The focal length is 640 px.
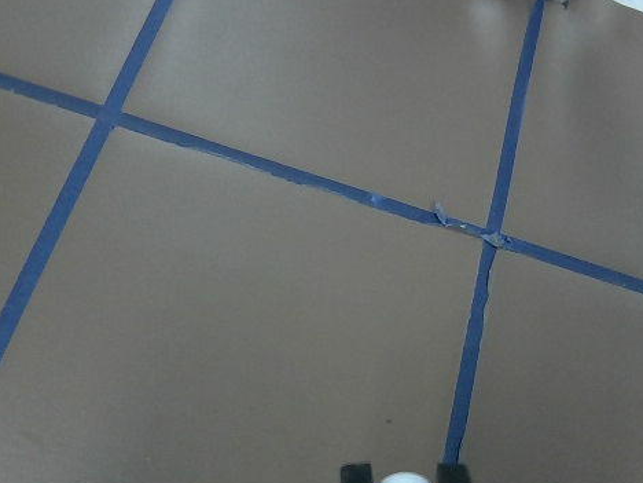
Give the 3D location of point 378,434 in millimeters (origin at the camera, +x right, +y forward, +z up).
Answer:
(31, 341, -105)

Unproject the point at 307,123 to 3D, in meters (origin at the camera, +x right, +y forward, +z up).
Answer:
(-0.009, 0.413, 0.075)

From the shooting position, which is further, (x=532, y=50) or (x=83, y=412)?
(x=532, y=50)

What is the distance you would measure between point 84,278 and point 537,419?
266 mm

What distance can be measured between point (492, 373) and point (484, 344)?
0.018 metres

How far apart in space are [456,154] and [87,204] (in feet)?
0.758

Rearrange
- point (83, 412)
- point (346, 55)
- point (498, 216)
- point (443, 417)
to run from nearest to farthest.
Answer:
point (83, 412), point (443, 417), point (498, 216), point (346, 55)

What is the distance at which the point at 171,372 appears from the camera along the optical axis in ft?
1.106

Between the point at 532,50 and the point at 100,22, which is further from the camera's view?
the point at 532,50

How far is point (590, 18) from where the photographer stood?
0.493 metres

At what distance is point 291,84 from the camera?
0.422 meters

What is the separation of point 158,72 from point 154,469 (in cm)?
23.8

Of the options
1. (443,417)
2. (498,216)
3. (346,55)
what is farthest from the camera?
(346,55)

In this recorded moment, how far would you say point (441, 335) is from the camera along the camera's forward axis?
1.214 ft

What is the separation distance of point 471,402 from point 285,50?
0.256 meters

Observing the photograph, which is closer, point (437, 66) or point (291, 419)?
point (291, 419)

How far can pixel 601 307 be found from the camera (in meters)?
0.394

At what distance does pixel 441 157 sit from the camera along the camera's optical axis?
0.420m

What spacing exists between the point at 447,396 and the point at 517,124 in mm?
200

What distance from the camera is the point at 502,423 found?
35.4 cm

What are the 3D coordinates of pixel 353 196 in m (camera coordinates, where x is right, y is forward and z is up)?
(0.020, 0.397, 0.028)

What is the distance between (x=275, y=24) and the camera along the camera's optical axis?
440mm

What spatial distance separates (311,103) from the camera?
41.9 cm
